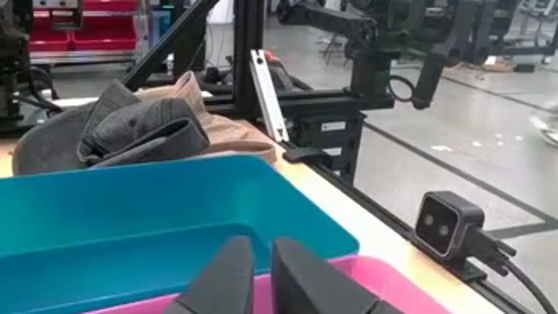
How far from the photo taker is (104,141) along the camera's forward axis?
530 mm

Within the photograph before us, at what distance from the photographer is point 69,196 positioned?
16.64 inches

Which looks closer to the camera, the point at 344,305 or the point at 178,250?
the point at 344,305

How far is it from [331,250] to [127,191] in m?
0.188

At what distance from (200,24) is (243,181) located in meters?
0.392

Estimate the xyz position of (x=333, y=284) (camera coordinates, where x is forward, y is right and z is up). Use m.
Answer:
(0.082, 0.008, -0.020)

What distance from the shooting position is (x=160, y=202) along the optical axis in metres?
0.468

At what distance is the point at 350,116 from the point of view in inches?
37.26

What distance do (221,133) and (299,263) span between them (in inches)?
27.81

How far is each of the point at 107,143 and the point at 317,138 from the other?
46.4cm

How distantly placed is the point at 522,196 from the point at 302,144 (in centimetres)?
206.4

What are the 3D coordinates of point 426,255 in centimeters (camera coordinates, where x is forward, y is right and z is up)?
(49.5, 13.4, -9.1)

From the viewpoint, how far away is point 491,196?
264.0cm

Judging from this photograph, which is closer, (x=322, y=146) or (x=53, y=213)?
(x=53, y=213)

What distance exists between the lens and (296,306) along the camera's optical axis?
0.275ft

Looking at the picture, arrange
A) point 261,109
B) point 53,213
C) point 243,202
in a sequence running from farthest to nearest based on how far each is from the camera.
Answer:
point 261,109 > point 243,202 > point 53,213

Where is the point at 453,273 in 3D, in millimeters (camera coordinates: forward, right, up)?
(468, 150, -101)

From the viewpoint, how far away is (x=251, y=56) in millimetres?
826

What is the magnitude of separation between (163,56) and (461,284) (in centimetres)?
53.8

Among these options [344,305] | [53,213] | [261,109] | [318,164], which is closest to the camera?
[344,305]

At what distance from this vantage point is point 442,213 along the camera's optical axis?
1.536ft

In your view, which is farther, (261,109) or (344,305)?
(261,109)

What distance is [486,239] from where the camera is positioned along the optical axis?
17.83 inches
